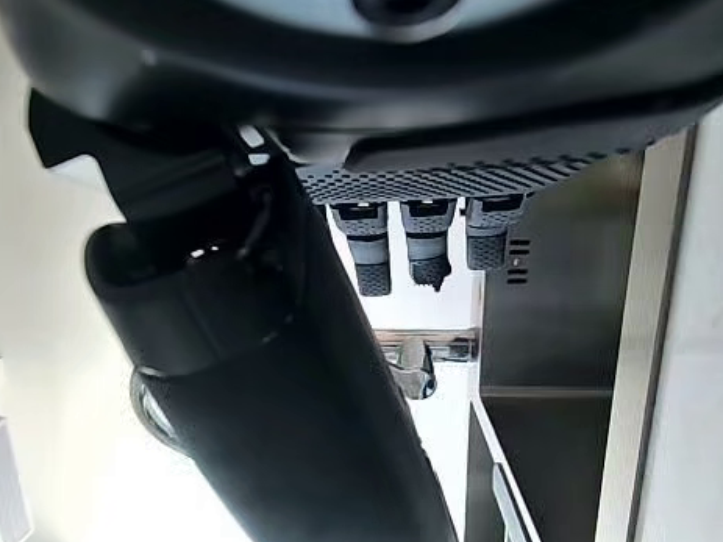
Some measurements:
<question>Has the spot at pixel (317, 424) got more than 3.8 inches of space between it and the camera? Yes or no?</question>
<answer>no</answer>
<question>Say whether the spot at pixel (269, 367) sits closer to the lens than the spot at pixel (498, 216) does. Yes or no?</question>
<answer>yes</answer>
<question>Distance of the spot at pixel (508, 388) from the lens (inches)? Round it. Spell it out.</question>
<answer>eighteen inches</answer>
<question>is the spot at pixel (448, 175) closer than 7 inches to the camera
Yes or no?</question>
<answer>yes</answer>
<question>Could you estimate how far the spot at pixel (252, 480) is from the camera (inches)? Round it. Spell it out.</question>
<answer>three inches</answer>
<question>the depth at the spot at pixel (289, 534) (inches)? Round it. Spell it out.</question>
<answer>three inches</answer>
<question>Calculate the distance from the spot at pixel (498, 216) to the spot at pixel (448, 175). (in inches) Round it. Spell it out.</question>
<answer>three inches</answer>
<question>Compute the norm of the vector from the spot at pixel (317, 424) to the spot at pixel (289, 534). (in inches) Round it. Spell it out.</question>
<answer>one inch</answer>
